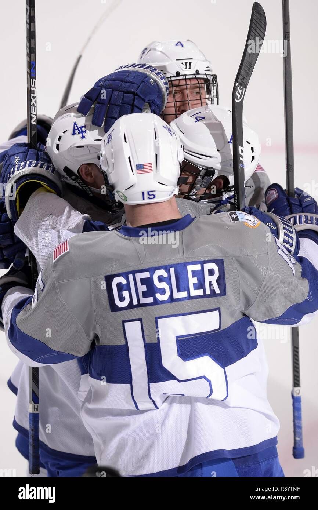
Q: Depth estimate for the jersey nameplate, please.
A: From the lens, the jersey nameplate is about 7.4 ft away.
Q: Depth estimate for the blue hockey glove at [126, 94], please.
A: From the lens, the blue hockey glove at [126, 94] is about 8.3 ft away.
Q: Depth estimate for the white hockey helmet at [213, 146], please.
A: From the lens, the white hockey helmet at [213, 146] is about 8.4 ft away.
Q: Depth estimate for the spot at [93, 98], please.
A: From the lens, the spot at [93, 98] is about 8.4 ft away.
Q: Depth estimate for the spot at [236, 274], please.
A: From the lens, the spot at [236, 274] is about 7.4 ft away.
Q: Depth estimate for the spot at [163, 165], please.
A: From the lens, the spot at [163, 165] is about 7.5 ft away.
